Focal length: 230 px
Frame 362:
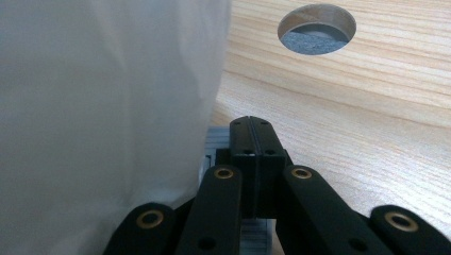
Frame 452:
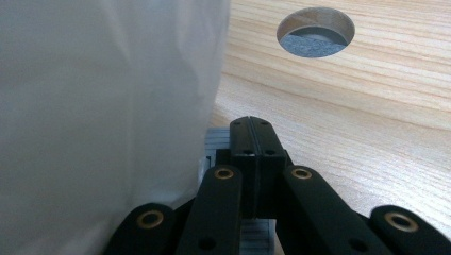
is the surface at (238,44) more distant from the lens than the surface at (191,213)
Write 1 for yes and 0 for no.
1
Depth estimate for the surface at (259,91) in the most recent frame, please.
0.145 m
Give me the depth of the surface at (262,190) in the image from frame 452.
0.077 m
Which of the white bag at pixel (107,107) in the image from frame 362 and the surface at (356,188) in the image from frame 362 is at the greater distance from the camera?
the white bag at pixel (107,107) in the image from frame 362
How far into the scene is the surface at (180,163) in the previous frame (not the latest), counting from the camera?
0.121 m
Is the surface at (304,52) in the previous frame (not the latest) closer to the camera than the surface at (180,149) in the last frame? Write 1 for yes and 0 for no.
0
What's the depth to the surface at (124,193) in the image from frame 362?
0.116 m
